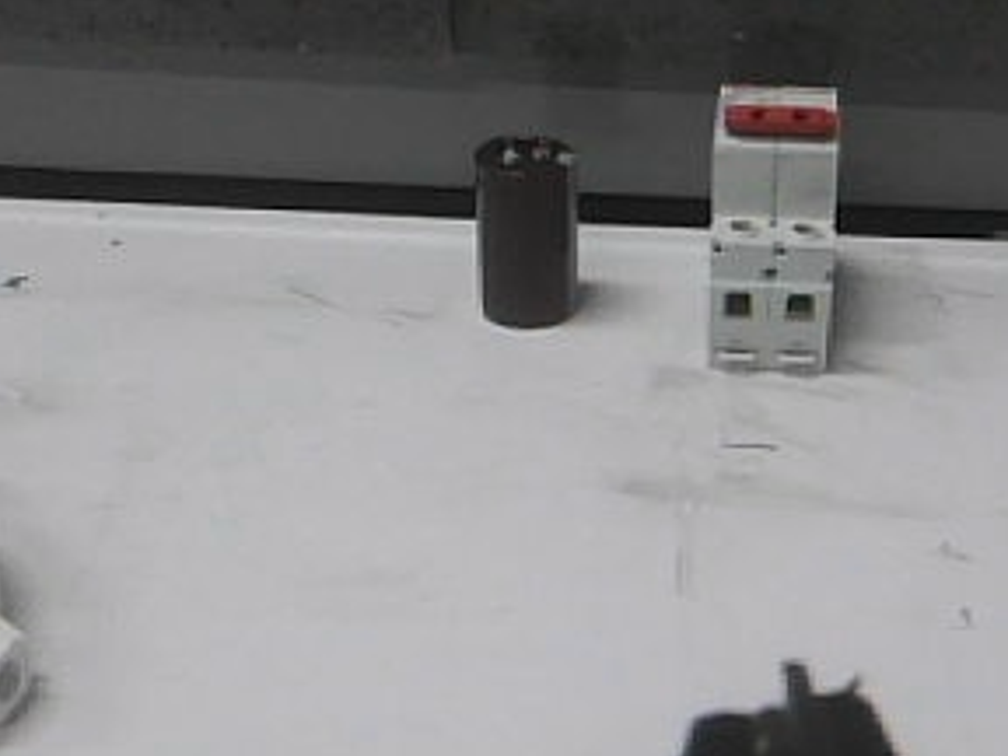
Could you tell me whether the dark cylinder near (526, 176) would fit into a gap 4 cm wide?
yes

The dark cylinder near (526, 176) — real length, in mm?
57 mm

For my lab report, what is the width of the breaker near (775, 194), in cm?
3.6 cm

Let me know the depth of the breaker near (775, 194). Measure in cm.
48.8 cm

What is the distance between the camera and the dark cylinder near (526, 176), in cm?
49.7 cm

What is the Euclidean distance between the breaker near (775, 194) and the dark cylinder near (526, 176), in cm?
7.2 cm

